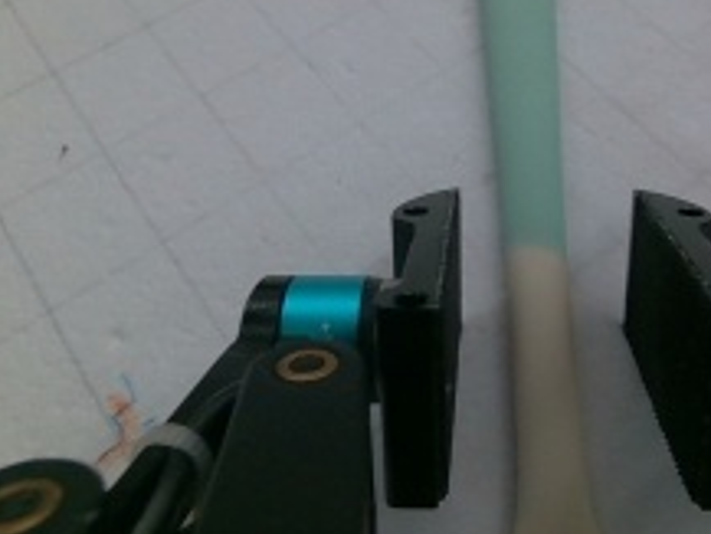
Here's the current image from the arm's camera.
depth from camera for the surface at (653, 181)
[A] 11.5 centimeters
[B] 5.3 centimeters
[A] 11.5 centimeters
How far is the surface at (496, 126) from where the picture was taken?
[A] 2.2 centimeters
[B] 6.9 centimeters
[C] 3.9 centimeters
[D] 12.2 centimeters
[D] 12.2 centimeters
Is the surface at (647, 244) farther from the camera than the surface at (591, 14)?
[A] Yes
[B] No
[B] No
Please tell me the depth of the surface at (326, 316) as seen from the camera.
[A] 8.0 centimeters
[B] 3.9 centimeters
[A] 8.0 centimeters
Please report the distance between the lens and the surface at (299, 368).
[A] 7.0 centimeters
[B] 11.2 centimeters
[A] 7.0 centimeters
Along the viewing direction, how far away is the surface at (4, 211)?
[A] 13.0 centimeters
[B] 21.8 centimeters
[A] 13.0 centimeters
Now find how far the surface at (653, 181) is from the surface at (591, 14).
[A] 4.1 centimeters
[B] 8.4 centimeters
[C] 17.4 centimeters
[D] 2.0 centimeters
[A] 4.1 centimeters
